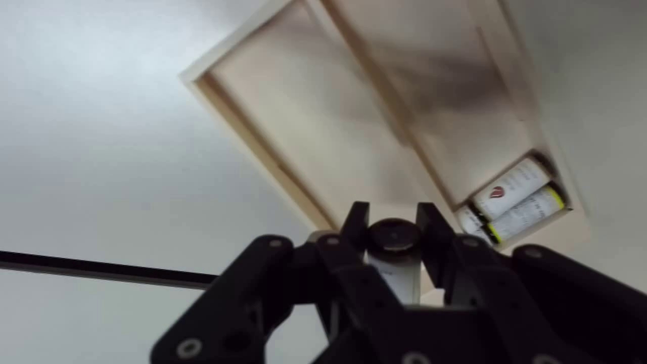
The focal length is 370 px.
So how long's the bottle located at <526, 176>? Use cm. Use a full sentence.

The length of the bottle located at <526, 176> is about 7.9 cm.

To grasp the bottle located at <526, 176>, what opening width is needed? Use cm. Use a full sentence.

The bottle located at <526, 176> is approximately 2.6 cm in width.

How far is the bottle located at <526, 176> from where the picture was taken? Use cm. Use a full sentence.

Seen from the camera, the bottle located at <526, 176> lies at a depth of 28.0 cm.

